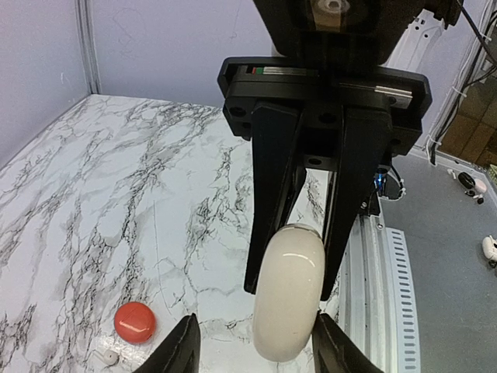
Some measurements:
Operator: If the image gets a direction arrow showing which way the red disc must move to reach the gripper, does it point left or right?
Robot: right
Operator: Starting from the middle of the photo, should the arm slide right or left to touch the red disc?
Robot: left
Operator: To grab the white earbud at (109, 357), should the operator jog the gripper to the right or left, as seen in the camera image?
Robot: left
